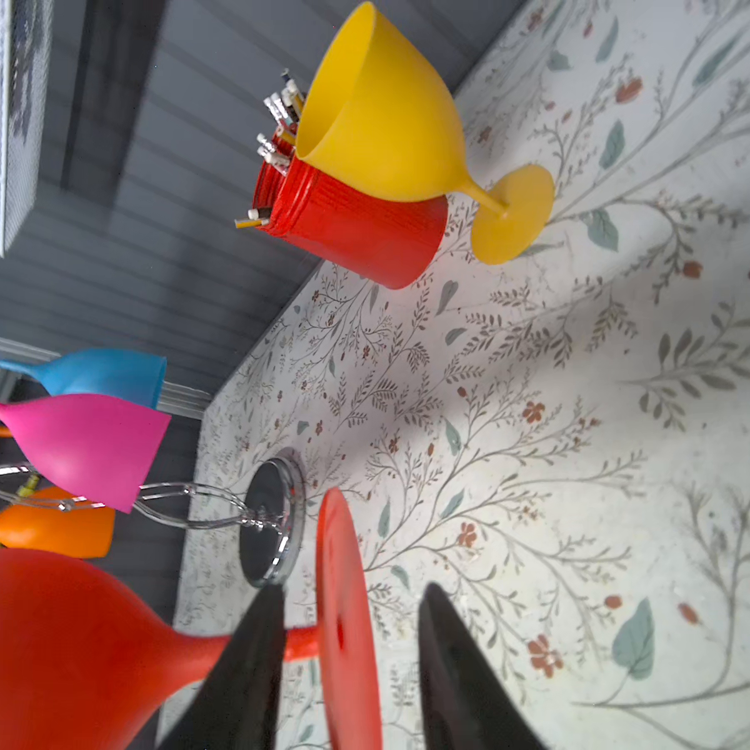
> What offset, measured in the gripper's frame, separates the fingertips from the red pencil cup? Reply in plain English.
In the tool frame, the red pencil cup is offset from the fingertips by 3cm to the right, 1cm up and 32cm forward.
